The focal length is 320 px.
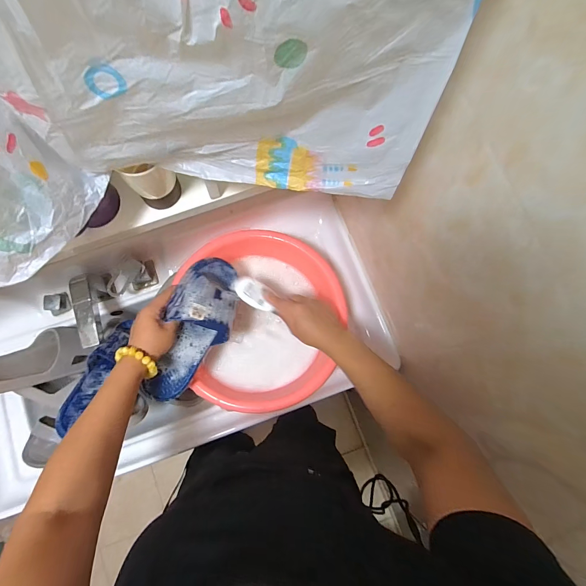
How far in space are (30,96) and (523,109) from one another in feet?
1.25

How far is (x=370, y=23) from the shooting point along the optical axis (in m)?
0.21

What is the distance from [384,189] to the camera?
0.36 m

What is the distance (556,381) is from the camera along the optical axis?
35.6 centimetres

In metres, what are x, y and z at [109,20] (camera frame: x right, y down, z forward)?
(-0.103, -0.149, 0.175)

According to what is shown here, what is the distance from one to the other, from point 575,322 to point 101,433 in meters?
0.53

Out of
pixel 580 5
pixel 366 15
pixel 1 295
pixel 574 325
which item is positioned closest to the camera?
pixel 366 15

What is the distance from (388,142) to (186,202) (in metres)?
0.29

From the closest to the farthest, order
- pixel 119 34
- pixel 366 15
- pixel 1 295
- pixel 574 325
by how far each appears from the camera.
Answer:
1. pixel 119 34
2. pixel 366 15
3. pixel 574 325
4. pixel 1 295

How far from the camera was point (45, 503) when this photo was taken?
298 millimetres

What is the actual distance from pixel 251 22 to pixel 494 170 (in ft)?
0.89

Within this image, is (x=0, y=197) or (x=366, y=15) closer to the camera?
(x=366, y=15)

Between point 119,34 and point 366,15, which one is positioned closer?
point 119,34

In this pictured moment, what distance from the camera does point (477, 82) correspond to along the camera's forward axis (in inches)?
13.08

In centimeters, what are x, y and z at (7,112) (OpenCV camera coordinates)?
(-24.2, -15.1, 25.4)

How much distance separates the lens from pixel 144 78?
0.22m

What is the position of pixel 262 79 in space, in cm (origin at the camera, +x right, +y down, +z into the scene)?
(-2.4, -15.0, 23.4)

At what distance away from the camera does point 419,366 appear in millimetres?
624

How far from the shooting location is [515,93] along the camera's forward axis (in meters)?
0.30

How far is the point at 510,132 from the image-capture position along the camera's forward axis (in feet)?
1.03

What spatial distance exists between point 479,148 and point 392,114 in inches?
4.60

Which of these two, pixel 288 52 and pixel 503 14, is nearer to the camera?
pixel 288 52

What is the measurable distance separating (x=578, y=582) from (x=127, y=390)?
0.62 metres
